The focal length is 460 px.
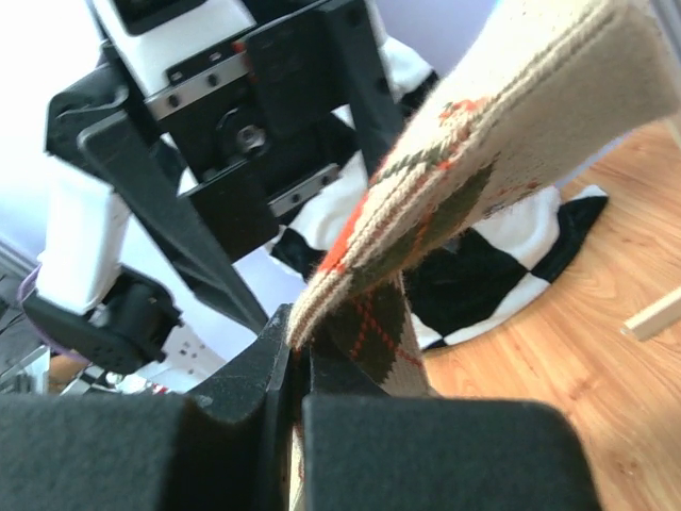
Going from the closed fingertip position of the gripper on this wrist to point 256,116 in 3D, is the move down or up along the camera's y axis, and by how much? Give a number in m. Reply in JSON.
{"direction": "up", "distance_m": 0.088}

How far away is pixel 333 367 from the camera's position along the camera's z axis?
8.9cm

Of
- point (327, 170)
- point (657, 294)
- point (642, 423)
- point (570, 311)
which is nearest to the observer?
point (327, 170)

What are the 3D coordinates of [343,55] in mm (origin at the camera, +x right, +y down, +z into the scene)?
(1, -91, 208)

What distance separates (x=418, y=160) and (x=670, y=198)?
643 millimetres

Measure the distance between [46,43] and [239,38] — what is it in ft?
2.02

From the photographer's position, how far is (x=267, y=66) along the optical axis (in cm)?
20.8

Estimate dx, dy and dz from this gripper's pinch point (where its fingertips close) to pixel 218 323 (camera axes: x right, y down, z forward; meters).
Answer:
(-0.226, 0.113, 0.736)

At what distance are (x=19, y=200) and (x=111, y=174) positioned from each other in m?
0.72

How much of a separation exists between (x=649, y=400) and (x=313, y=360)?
19.12 inches

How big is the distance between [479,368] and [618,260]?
0.22m

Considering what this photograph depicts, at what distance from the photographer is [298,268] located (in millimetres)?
639

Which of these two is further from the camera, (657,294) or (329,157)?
(657,294)

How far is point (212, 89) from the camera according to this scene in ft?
0.68

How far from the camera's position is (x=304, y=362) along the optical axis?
95 mm

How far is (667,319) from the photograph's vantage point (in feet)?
1.58

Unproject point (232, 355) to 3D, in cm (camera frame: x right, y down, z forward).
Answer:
(-22.1, 20.3, 92.4)

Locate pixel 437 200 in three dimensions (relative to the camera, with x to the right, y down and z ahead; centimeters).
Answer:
(1.9, -1.1, 9.2)

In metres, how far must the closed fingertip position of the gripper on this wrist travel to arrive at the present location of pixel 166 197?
0.09

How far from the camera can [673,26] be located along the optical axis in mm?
683

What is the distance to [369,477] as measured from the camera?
30 mm

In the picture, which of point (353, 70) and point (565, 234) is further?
point (565, 234)

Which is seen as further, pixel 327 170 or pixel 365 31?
pixel 327 170

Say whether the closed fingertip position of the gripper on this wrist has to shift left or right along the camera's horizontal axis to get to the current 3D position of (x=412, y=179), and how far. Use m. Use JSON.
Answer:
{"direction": "right", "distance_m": 0.026}

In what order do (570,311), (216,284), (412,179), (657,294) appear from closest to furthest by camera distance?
(412,179) < (216,284) < (657,294) < (570,311)

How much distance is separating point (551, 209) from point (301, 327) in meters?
0.61

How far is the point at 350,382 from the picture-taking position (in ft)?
0.27
